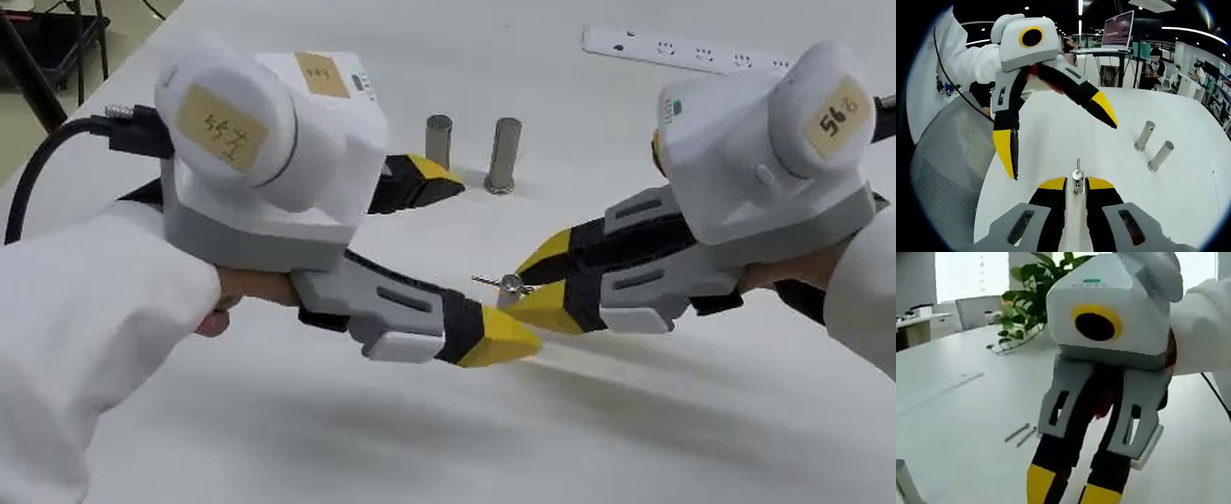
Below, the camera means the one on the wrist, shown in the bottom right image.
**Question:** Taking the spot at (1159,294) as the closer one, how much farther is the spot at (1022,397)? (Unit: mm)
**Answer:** 326

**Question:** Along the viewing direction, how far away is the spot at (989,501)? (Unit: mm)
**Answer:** 215

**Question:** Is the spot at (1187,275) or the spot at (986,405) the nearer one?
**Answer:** spot at (986,405)

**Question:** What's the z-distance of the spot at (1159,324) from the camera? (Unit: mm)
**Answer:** 127

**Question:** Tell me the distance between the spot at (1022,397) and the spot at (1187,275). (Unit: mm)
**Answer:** 2256

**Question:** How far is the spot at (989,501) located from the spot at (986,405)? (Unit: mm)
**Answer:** 226

